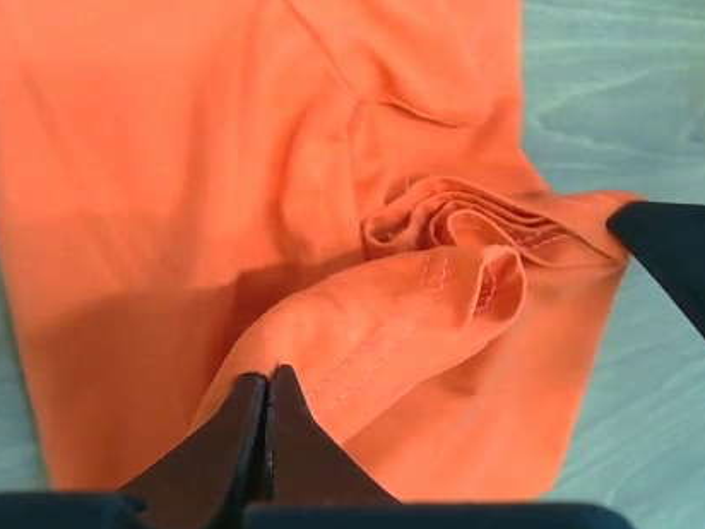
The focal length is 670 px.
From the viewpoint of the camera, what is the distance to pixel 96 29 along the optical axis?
0.568 ft

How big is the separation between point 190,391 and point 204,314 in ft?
0.076

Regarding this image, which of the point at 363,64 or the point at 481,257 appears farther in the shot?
the point at 363,64

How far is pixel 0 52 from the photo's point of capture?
160 mm

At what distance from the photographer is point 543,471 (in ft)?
0.891

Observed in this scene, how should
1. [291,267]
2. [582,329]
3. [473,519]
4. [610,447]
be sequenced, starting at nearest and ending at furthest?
[473,519]
[291,267]
[582,329]
[610,447]

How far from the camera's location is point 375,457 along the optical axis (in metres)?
0.211

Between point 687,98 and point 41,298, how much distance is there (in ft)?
1.150

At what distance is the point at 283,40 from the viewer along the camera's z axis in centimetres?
20.9

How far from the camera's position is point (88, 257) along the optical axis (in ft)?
0.574

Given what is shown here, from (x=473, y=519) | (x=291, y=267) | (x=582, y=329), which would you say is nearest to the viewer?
(x=473, y=519)

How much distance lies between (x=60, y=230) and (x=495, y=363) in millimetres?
147

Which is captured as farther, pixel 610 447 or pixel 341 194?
pixel 610 447

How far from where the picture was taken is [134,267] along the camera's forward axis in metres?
0.182

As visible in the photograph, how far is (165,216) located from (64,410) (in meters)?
0.061

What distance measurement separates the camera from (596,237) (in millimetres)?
238

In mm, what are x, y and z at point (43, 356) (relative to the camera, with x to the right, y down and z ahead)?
(-83, 25, 173)

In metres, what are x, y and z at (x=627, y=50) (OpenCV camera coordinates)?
(0.132, -0.103, 0.340)

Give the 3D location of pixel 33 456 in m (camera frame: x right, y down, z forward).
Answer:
(-0.090, 0.054, 0.179)

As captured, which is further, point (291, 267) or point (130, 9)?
point (291, 267)

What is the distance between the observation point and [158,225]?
185mm

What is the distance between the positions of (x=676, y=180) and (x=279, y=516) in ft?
1.315

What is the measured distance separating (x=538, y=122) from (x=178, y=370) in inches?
7.72
